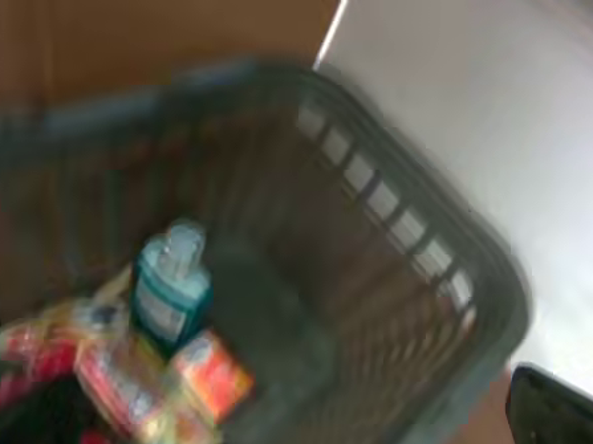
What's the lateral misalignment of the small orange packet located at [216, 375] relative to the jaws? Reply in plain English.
0.083 m left to line up with the small orange packet located at [216, 375].
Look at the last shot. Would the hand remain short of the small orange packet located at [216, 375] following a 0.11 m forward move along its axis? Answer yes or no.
Yes.
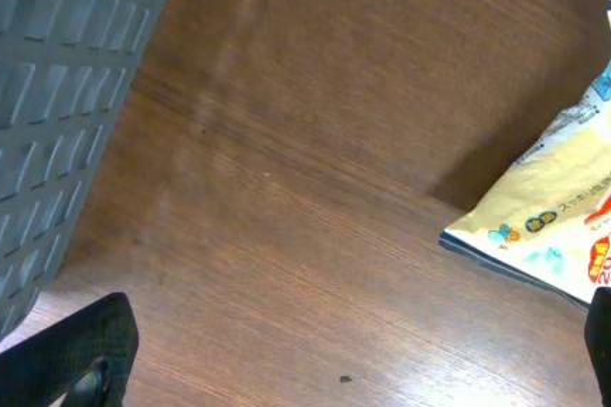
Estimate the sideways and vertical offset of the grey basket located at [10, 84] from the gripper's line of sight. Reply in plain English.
0.128 m left and 0.022 m up should do it.
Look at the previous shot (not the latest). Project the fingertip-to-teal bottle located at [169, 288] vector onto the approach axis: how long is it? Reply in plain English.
The teal bottle located at [169, 288]: 0.231 m.
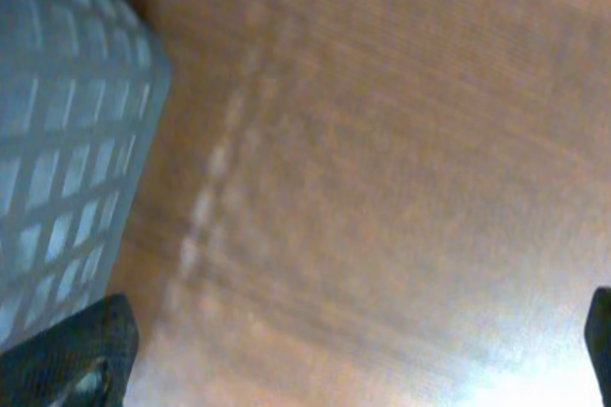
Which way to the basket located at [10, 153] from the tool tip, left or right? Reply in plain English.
Left, that's it.
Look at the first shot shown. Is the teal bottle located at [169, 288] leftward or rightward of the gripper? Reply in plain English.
Easy: left.
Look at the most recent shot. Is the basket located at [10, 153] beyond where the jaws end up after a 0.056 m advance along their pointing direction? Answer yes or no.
Yes.
